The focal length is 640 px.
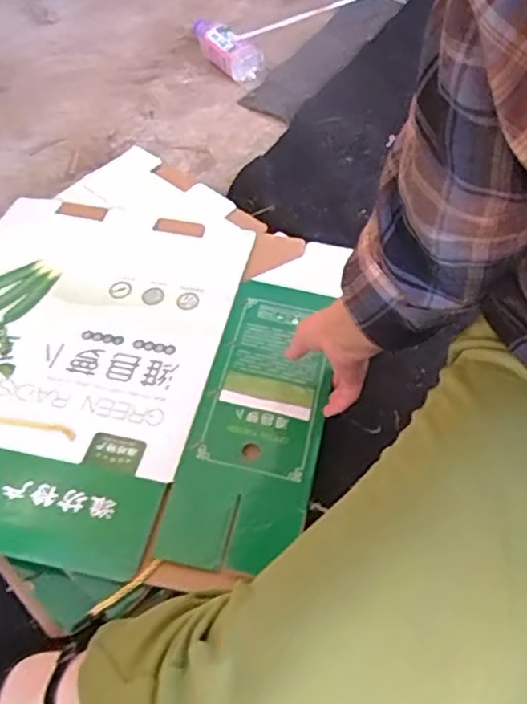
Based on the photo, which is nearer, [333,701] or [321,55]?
[333,701]

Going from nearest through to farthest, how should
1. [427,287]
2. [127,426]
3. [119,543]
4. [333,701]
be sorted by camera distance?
1. [333,701]
2. [427,287]
3. [119,543]
4. [127,426]

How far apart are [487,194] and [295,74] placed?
86.2 cm

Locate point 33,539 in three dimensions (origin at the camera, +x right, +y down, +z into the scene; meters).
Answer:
(-0.213, 0.171, 0.649)

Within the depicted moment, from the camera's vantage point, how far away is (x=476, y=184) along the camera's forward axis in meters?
0.291

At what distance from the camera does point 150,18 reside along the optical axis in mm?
1229

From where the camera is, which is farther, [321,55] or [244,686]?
[321,55]

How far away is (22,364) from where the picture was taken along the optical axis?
753mm

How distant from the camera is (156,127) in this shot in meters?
1.031

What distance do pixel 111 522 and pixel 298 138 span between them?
62.9cm

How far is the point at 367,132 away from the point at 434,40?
0.707 m

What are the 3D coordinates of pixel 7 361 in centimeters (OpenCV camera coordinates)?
(-28.5, 0.6, 75.6)

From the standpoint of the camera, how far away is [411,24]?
108.8 centimetres

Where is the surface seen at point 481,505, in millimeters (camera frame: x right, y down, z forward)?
(107, 73, 313)

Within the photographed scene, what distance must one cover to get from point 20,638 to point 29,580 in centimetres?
6.9

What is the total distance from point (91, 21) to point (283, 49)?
0.407 meters

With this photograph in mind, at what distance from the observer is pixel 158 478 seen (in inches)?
26.35

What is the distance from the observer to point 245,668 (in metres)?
0.255

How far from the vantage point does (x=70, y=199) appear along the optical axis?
90.8 centimetres

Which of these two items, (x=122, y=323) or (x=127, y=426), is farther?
(x=122, y=323)

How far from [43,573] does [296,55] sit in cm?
88.2

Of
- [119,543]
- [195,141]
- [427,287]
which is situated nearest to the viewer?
[427,287]

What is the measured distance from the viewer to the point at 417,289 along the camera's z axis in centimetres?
42.8
